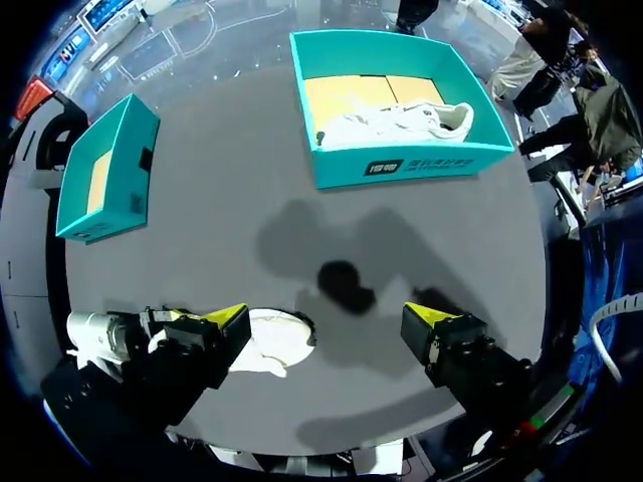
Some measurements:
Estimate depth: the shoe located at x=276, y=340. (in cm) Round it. 28 cm
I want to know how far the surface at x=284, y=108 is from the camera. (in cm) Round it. 40 cm
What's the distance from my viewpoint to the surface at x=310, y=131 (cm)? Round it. 24 cm
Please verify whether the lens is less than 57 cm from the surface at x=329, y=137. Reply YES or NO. YES
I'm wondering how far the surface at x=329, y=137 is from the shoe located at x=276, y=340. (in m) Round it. 0.33 m
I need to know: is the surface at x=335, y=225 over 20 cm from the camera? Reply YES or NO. YES
